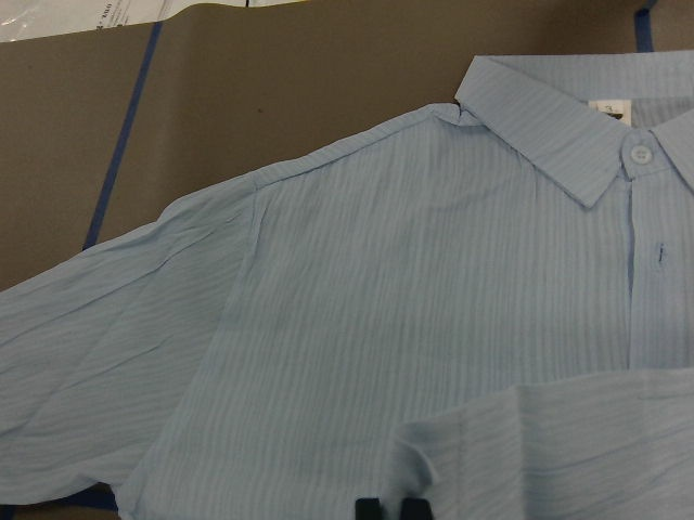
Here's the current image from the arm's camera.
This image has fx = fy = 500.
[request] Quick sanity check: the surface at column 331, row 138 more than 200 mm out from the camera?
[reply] Yep
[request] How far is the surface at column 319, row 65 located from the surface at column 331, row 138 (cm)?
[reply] About 7.4 cm, straight-line.
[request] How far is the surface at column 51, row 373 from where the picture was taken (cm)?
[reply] Looks like 34.0 cm.
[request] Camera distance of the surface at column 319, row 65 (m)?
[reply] That's 0.402 m.
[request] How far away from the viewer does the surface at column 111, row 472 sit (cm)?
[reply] Depth: 30.4 cm.
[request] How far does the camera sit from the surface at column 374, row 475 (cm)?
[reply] 27.0 cm or so.
